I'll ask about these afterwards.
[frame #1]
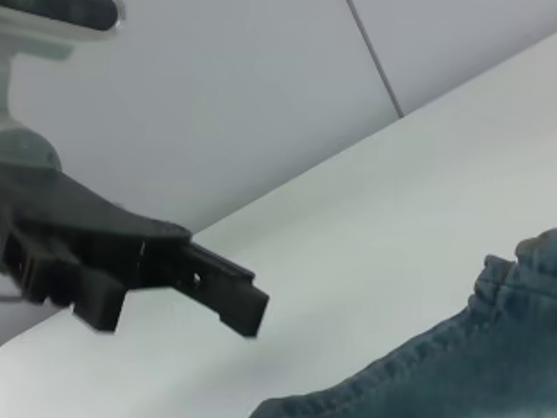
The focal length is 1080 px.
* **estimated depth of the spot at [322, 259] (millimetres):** 716
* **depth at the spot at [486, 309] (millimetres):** 547
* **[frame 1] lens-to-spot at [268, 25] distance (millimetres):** 866
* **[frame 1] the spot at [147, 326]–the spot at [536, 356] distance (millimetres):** 330
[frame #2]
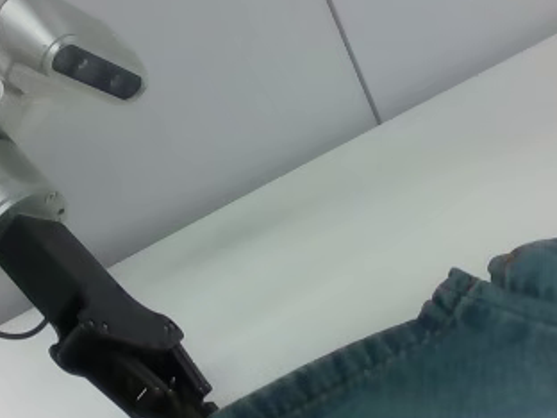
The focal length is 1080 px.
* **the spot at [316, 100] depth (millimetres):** 896
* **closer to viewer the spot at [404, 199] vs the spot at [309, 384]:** spot at [309, 384]
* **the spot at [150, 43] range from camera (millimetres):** 840
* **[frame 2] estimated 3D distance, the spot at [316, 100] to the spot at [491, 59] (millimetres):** 156
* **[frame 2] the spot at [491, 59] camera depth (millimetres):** 931
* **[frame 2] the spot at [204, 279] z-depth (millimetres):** 759
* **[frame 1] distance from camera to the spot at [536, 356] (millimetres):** 498
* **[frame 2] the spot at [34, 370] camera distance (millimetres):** 741
